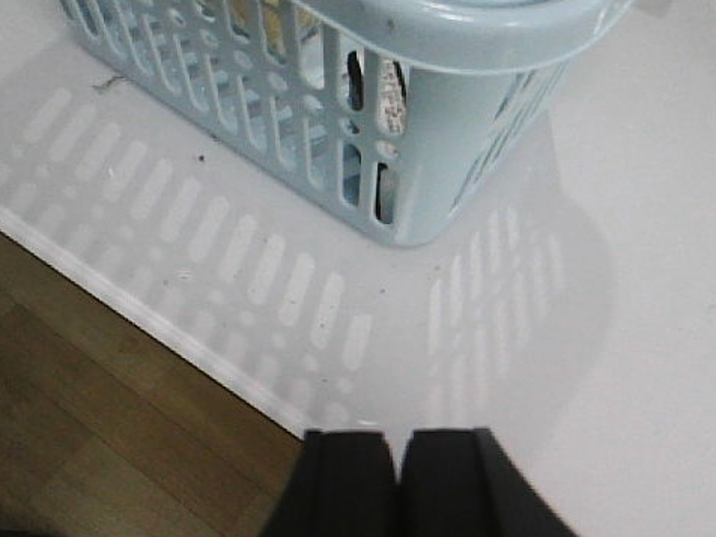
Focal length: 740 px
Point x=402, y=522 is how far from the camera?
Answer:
9.3cm
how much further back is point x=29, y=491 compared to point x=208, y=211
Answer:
69.8cm
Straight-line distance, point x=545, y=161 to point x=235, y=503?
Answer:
84.3cm
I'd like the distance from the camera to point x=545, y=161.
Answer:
43.3cm
